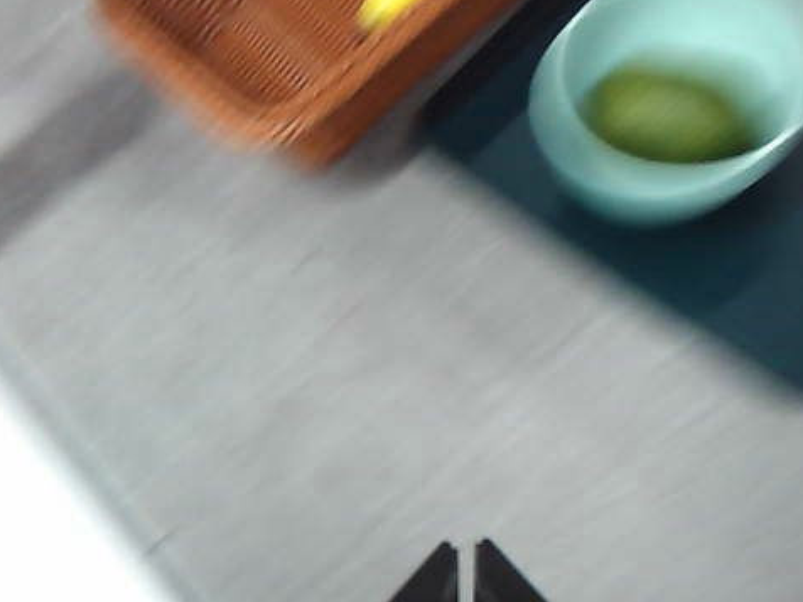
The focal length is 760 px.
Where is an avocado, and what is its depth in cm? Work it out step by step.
Position in the image: (667, 115)
Edges: (584, 98), (758, 133)
Span in the image = √((758 - 584)² + (133 - 98)²) = 177 px
Real span ≈ 8.1 cm
Depth = focal length × real span / span in the image = 760 × 8.1 / 177 = 34.8 cm
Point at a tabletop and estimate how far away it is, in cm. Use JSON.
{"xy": [417, 388], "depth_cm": 36.8}
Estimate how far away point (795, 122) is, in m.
0.323
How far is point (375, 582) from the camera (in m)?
0.333
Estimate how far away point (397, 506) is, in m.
0.346
